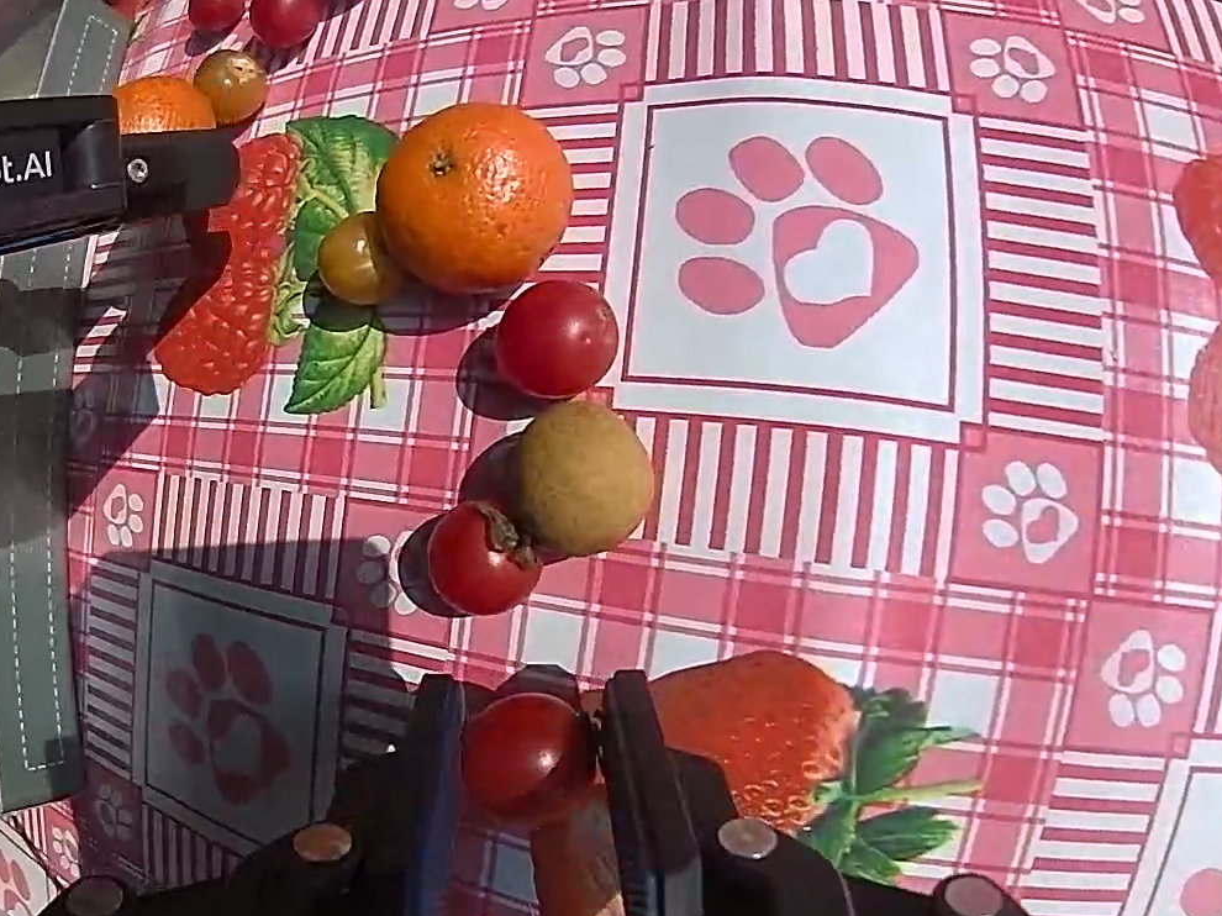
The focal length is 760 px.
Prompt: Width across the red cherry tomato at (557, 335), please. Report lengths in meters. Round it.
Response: 0.02 m

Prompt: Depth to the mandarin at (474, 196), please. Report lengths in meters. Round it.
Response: 0.13 m

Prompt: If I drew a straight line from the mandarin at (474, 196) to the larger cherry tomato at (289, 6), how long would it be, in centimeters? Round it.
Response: 11 cm

